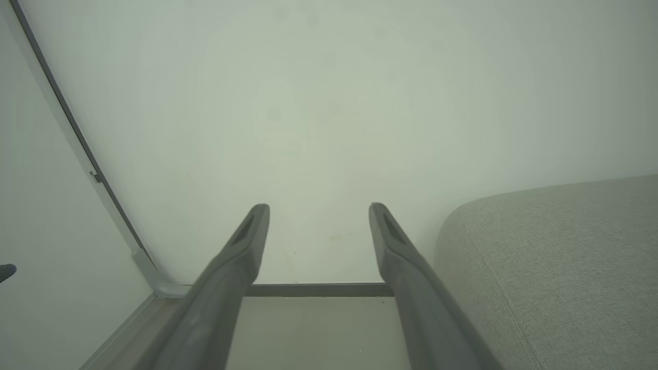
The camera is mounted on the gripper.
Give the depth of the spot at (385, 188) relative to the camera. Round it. About 57 centimetres.
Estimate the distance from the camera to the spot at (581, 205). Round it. About 34 centimetres.
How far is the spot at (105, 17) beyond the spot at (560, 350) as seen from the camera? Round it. About 29 centimetres.
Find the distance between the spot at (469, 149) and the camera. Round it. About 50 centimetres.
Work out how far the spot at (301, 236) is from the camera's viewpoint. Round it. About 69 centimetres.
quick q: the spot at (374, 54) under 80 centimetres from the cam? Yes.
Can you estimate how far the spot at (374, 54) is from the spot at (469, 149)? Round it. About 26 centimetres.
